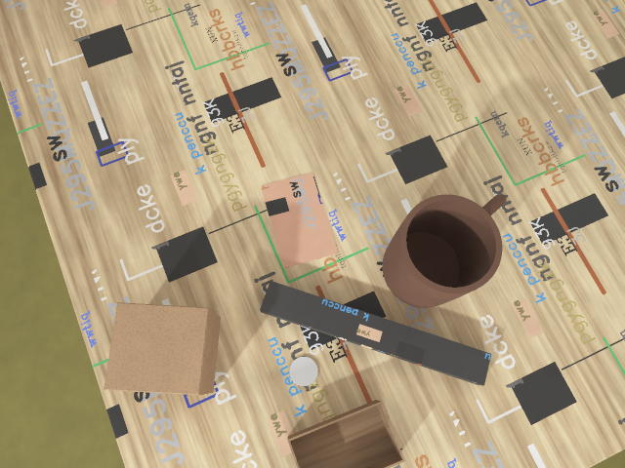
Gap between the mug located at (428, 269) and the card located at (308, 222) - 4 centimeters
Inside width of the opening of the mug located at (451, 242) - 7 centimeters
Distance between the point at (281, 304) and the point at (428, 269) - 14 centimeters
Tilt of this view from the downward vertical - 16 deg
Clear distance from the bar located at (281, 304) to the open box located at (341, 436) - 4 centimeters
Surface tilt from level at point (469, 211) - 89 deg
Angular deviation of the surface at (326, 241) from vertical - 90 deg
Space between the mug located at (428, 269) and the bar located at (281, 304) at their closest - 2 centimeters
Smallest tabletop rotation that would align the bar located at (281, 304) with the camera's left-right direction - 18 deg
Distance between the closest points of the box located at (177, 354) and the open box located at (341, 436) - 8 centimeters
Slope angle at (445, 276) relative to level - 0 deg
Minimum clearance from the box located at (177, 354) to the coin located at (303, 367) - 7 centimeters
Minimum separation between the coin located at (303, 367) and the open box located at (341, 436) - 3 centimeters
